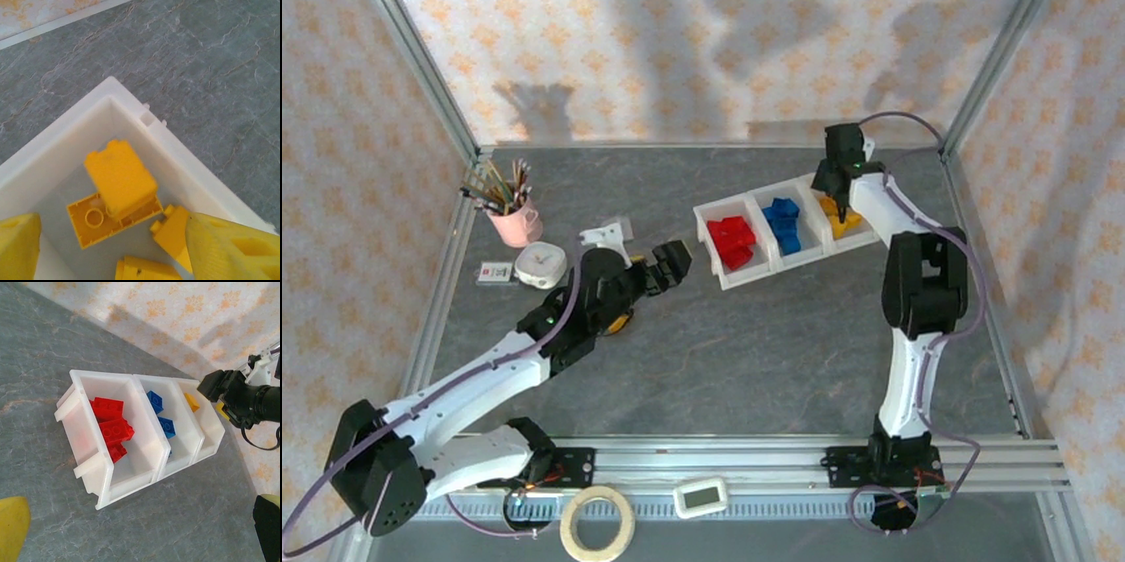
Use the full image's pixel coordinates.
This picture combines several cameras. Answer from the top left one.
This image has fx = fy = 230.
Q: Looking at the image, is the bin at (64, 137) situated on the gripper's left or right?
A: Left
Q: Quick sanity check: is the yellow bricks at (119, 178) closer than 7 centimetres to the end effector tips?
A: Yes
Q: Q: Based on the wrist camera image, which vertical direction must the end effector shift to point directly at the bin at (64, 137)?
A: Up
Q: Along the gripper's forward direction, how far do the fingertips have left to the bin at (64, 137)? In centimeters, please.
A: Roughly 4.8 centimetres
